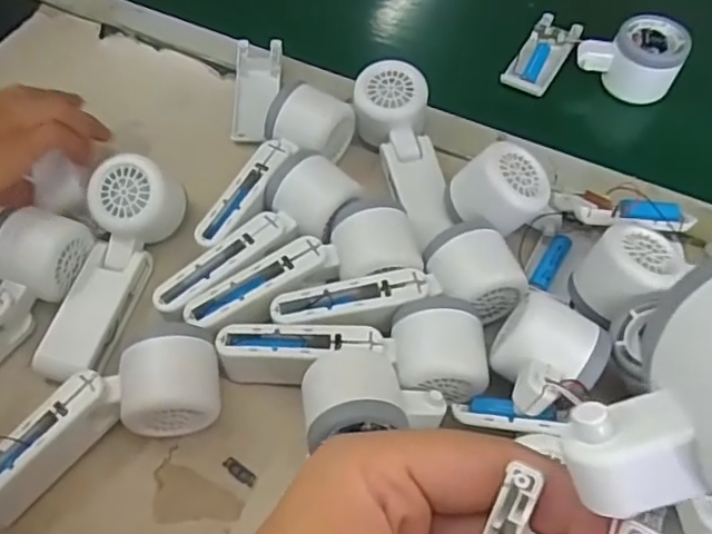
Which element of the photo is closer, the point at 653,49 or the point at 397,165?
the point at 397,165

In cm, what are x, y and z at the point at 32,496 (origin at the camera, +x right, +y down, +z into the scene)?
(-19.6, 13.9, 39.0)

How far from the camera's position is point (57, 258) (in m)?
0.431

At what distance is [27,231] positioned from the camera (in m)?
0.436

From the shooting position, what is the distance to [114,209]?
17.64 inches

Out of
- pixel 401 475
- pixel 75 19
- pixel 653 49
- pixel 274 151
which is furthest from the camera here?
pixel 75 19

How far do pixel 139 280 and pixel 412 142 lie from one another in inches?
9.09

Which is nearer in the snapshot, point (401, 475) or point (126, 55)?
point (401, 475)

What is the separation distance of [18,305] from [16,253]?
3.5 centimetres

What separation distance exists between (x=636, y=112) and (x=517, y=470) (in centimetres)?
52.5

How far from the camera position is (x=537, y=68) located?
59.4 centimetres

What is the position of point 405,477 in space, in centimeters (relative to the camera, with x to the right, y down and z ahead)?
(1.4, 5.8, 18.1)

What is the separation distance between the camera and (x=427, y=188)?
0.495 meters

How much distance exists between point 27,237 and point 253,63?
0.253 metres

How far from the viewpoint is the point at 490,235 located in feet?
1.444

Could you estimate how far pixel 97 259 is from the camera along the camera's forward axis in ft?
1.522

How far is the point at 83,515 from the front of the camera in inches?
15.23

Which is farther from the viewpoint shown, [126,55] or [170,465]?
[126,55]

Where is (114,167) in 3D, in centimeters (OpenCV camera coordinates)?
(-16.9, -7.0, 45.2)

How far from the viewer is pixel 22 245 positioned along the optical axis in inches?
17.13

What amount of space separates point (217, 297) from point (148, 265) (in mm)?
74

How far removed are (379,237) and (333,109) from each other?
0.116 meters

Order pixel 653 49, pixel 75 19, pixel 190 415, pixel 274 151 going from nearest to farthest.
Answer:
pixel 190 415 < pixel 274 151 < pixel 653 49 < pixel 75 19
